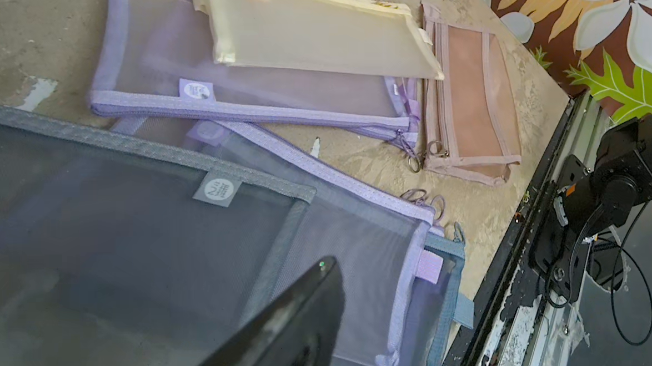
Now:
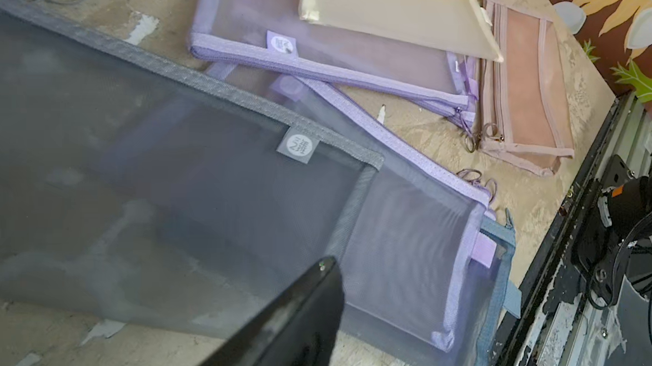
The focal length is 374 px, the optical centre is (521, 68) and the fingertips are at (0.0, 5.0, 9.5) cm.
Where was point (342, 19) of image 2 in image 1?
[263, 57]
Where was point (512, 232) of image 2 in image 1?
[462, 244]
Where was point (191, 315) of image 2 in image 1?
out of view
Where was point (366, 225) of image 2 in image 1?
[300, 261]
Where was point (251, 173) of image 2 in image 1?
[166, 225]
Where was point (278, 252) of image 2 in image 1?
[201, 300]
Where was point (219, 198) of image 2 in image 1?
[131, 255]
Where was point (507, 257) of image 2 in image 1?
[456, 270]
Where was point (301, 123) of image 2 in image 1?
[221, 167]
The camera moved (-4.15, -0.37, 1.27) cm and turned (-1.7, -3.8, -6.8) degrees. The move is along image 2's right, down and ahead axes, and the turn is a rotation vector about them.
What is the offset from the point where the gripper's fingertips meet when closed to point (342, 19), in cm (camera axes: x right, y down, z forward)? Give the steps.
In image 1: (263, 57)
Lens distortion: small
With the camera's turn undone = (263, 57) rotated by (1.7, 3.8, 6.8) degrees = (301, 19)
Disparity in x = 301 - 342 = -41 px
Pixels from centre = 301 - 521 = -220 px
Depth = (focal length * move right - pixels from centre * move ahead) / disparity = (374 * (-4.15) - (-220) * 1.27) / (-41) = (-1552.1 - (-279.4)) / (-41) = -1272.7 / (-41) = 31.0 cm
Right of the camera ~ -14.9 cm
Down from the camera ~ -3.8 cm
From the fingertips = (right, down, depth) - fingertips = (-14.9, -3.8, 31.0) - (0.0, 5.0, 9.5) = (-14.9, -8.8, 21.5) cm
Would closing now pinch that exact spot? no
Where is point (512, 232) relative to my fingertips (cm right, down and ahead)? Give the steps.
In image 1: (462, 244)
Lens distortion: small
With the camera's turn undone = (462, 244) rotated by (1.7, 3.8, 6.8) degrees = (469, 222)
Disparity in x = 469 - 512 = -43 px
Pixels from centre = 469 - 521 = -52 px
Depth = (focal length * move right - pixels from centre * move ahead) / disparity = (374 * (-4.15) - (-52) * 1.27) / (-43) = (-1552.1 - (-66.04)) / (-43) = -1486.06 / (-43) = 34.6 cm
Right of the camera ~ -0.8 cm
Down from the camera ~ 14.2 cm
From the fingertips = (right, down, depth) - fingertips = (-0.8, 14.2, 34.6) - (0.0, 5.0, 9.5) = (-0.8, 9.2, 25.1) cm
Would closing now pinch that exact spot? no
